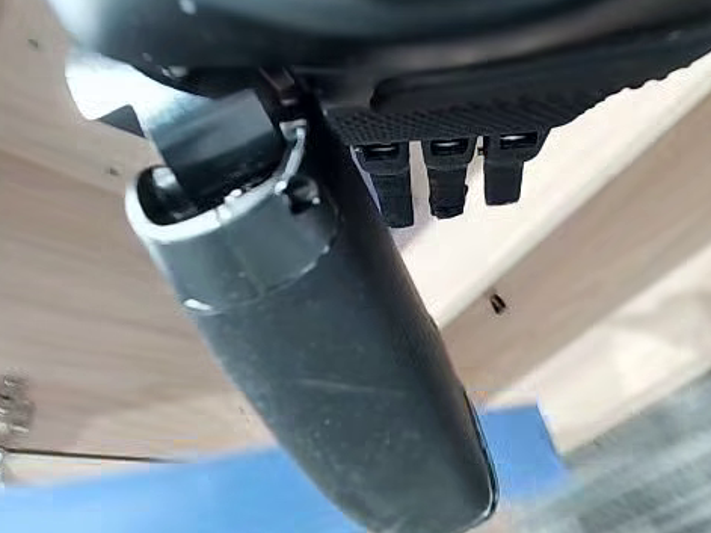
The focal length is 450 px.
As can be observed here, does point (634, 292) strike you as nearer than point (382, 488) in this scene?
No

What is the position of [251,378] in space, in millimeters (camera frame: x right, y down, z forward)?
(-15, 16, 69)

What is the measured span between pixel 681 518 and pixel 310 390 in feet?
2.017

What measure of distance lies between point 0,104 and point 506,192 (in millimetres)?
496

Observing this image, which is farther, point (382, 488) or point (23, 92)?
point (23, 92)

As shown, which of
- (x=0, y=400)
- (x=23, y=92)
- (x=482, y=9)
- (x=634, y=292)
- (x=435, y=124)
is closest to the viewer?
(x=482, y=9)

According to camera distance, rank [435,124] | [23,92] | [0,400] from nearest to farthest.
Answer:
[435,124] → [0,400] → [23,92]

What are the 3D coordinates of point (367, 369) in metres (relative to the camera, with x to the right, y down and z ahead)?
(0.002, 0.016, 0.070)

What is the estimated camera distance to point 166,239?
0.058 metres

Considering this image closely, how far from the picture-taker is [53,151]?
485 millimetres

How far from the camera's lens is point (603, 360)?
54.2 cm

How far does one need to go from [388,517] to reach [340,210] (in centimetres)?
6.5

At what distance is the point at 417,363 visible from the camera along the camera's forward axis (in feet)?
0.250

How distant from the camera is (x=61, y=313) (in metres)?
0.429

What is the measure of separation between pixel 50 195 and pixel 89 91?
51.3 centimetres

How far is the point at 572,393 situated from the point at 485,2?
24.39 inches

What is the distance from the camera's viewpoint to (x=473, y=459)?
0.299ft

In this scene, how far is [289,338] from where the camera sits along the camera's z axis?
0.064 metres

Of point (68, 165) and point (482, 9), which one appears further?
point (68, 165)

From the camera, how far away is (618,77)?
5.4 centimetres

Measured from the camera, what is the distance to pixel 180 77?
2.14 inches

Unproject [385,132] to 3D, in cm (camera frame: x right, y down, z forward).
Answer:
(0.5, -2.1, 7.2)
